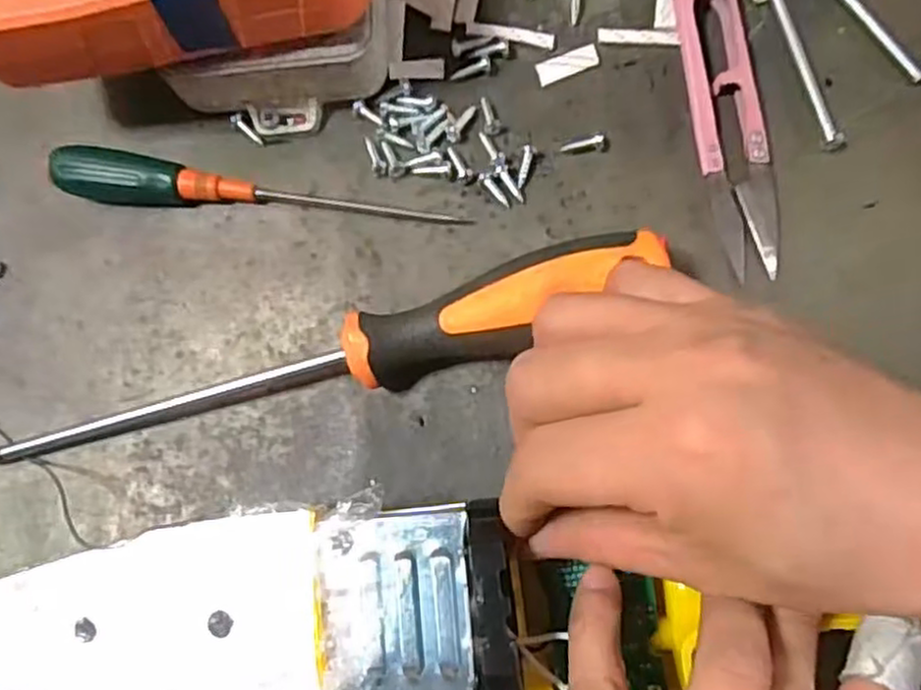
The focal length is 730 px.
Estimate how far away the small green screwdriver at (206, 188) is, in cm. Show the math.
Opposite edges: (47, 169), (473, 221)
Physical size across the line of sight ≈ 14.9 cm
Apparent size = √((473 − 47)² + (221 − 169)²) = 429 px
Distance = focal length × physical size ÷ apparent size = 730 × 14.9 ÷ 429 = 25.4 cm
